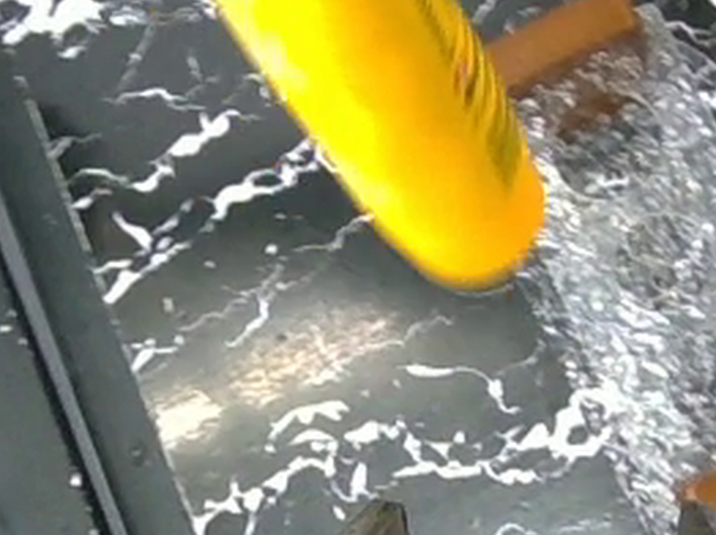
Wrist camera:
At what distance from the camera does point (x=362, y=432) appear (inches)? Number only. Answer: 18.3
what is distance of point (x=670, y=9) to the camera
In inches, please. Number only. Answer: 17.9
Report the depth value at point (x=690, y=42). In inches, please. Number only. Answer: 17.7
I need to know if point (x=618, y=181) is closer than 7.2 in to the camera. Answer: No.
Please estimate how far point (x=362, y=432) lies from point (x=211, y=506). In inches, please. Number only. Answer: 3.0
How far away does point (x=211, y=506) sit from the point where this was shot (inches)? Number only. Answer: 19.0
